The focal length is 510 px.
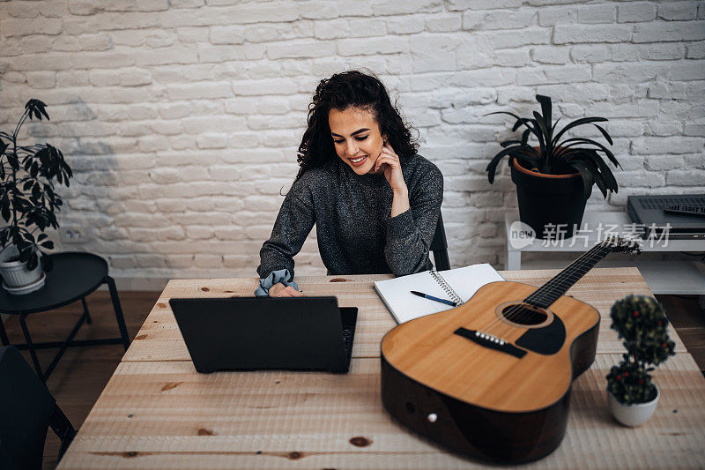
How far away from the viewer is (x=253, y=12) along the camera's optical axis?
2178 millimetres

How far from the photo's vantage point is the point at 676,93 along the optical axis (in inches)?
84.0

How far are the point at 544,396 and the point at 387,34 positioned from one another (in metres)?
1.71

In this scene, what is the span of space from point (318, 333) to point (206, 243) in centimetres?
179

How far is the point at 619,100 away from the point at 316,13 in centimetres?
133

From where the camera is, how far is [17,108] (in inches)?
95.8

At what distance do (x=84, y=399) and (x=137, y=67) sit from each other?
144cm

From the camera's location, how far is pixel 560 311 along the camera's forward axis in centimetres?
111

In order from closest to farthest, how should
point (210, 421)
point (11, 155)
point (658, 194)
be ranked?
1. point (210, 421)
2. point (11, 155)
3. point (658, 194)

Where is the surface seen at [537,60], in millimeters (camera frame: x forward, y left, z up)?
(2139, -768, 725)

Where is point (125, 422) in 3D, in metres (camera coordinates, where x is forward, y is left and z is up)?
(1.04, 0.46, -0.38)

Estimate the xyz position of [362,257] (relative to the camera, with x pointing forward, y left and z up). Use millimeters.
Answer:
(1794, -35, -80)

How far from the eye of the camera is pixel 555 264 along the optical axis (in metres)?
2.47

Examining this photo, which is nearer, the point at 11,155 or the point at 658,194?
the point at 11,155

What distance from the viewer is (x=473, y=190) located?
242 centimetres

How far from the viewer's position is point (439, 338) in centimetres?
106

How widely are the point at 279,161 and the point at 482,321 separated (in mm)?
1583

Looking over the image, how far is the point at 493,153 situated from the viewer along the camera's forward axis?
7.63ft

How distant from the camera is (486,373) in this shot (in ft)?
3.09

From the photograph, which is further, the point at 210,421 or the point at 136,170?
the point at 136,170

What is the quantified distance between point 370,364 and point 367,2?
5.17 ft

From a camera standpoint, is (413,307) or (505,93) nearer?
(413,307)

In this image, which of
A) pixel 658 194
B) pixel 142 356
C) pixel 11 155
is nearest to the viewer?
pixel 142 356
